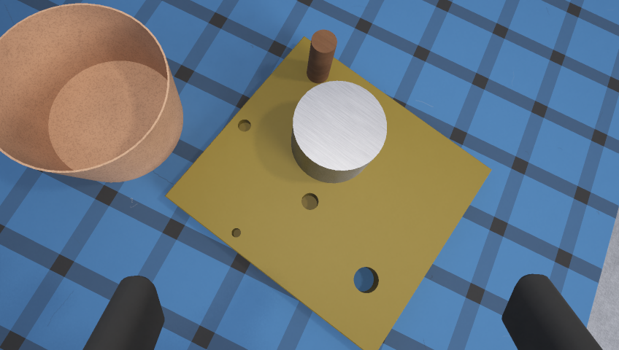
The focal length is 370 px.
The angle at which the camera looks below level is 76°.
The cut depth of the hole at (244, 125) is 0.2 inches.
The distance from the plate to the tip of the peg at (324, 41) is 1.5 inches.
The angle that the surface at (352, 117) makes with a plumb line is 90°.
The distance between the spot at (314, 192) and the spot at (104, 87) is 6.2 inches.
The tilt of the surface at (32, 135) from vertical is 7°.
